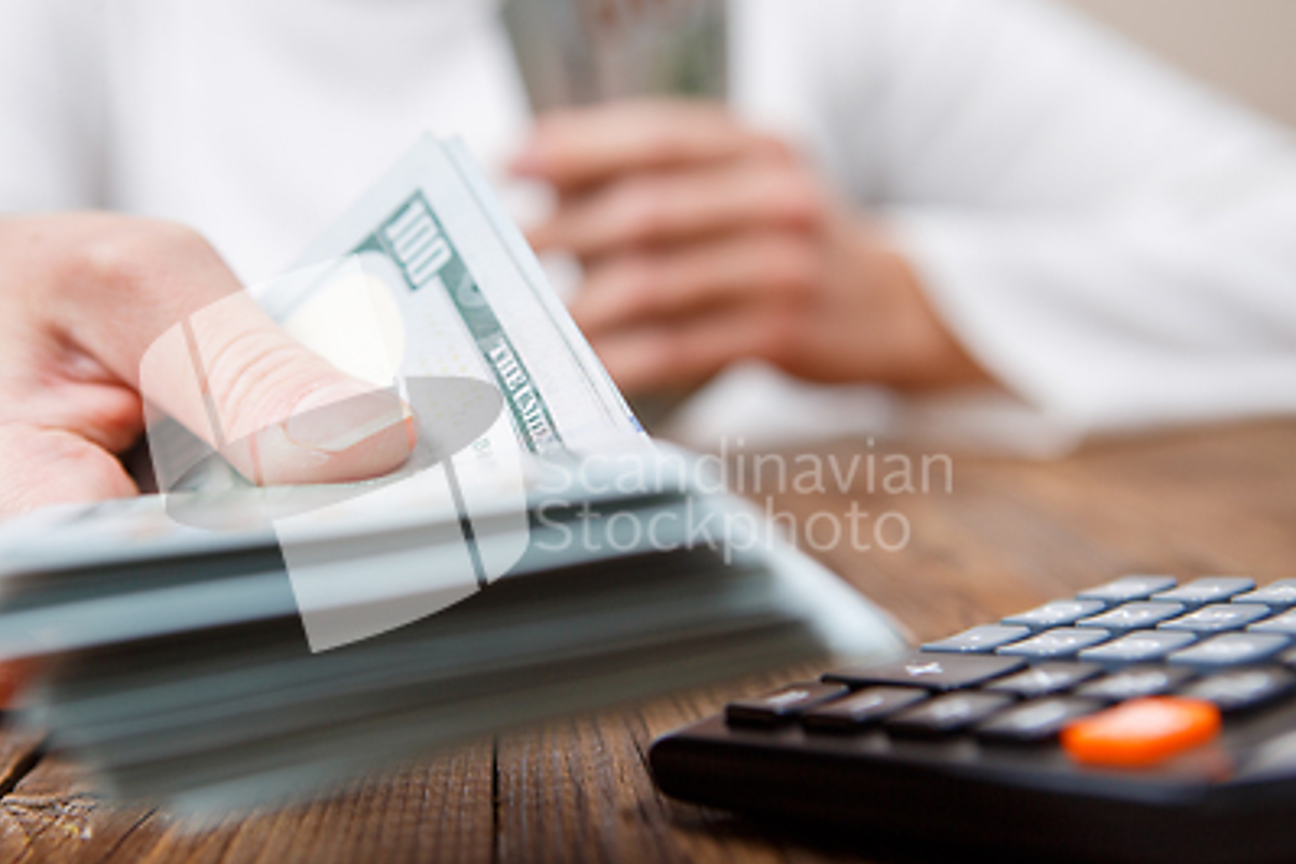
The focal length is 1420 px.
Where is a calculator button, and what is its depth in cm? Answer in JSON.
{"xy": [927, 670], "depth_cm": 13.8}
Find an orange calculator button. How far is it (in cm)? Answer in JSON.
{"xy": [1141, 732], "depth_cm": 11.1}
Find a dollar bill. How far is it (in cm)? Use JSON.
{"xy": [397, 557], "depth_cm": 13.2}
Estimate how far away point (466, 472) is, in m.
0.138
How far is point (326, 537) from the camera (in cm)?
12.9
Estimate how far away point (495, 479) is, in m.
0.138
